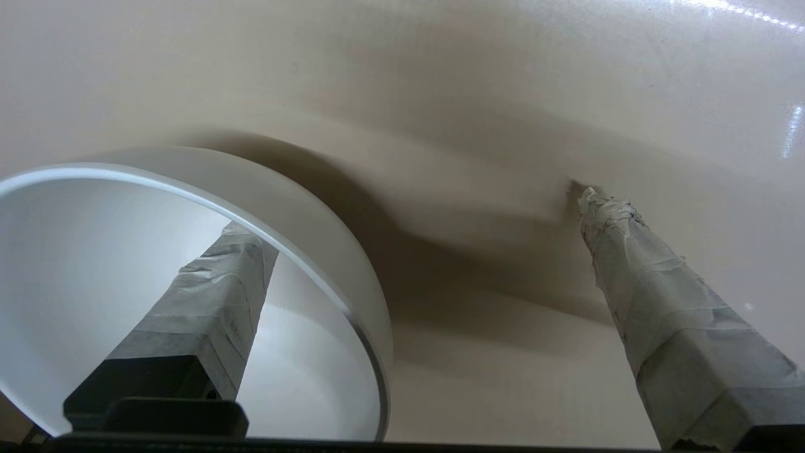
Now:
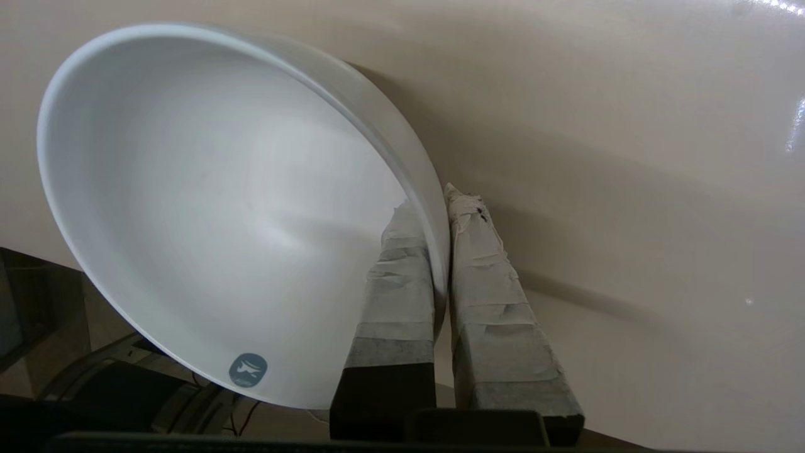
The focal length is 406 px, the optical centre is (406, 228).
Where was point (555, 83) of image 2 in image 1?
[517, 199]
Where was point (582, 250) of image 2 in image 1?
[549, 343]
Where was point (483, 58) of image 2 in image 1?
[446, 175]
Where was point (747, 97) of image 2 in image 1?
[700, 216]
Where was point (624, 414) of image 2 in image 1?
out of view
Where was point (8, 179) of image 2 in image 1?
out of view
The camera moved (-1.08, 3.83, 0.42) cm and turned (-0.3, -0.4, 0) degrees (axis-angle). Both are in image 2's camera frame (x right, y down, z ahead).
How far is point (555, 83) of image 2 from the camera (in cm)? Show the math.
Same point in image 1: (517, 199)
Lens distortion: small
Without the rotation = (517, 199) rotated by (0.3, 0.4, 0) degrees = (520, 197)
Shift in y = 197 - 83 = 114 px
Pixels from centre = 197 - 228 = -31 px
Depth = (focal length * move down - pixels from centre * move ahead) / shift = (406 * 3.83 - (-31) * 0.42) / 114 = (1554.98 - (-13.02)) / 114 = 1568 / 114 = 13.8 cm
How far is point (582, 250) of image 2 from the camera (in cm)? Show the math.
Same point in image 1: (549, 343)
Lens distortion: small
Without the rotation = (549, 343) rotated by (0.3, 0.4, 0) degrees = (552, 341)
Shift in y = 341 - 250 = 91 px
Pixels from centre = 341 - 228 = 113 px
Depth = (focal length * move down - pixels from centre * move ahead) / shift = (406 * 3.83 - 113 * 0.42) / 91 = (1554.98 - 47.46) / 91 = 1507.52 / 91 = 16.6 cm
